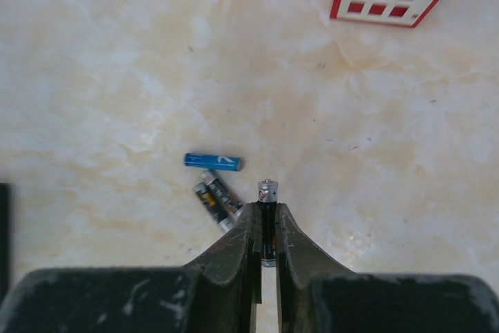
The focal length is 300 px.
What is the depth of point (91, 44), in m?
0.237
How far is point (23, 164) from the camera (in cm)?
24.0
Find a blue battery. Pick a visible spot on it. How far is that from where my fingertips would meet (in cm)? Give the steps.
Where the fingertips would meet: pixel (268, 210), depth ≈ 14.9 cm
Blue battery: pixel (213, 161), depth ≈ 22.2 cm
Forward = object depth - fingertip depth = 22.2 - 14.9 = 7.3 cm
Right of the fingertips ≈ -4.2 cm
Down from the fingertips ≈ -2.5 cm
Total distance = sqrt(forward^2 + right^2 + down^2) = sqrt(7.3^2 + (-4.2)^2 + (-2.5)^2) = 8.8 cm
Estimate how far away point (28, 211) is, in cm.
24.0
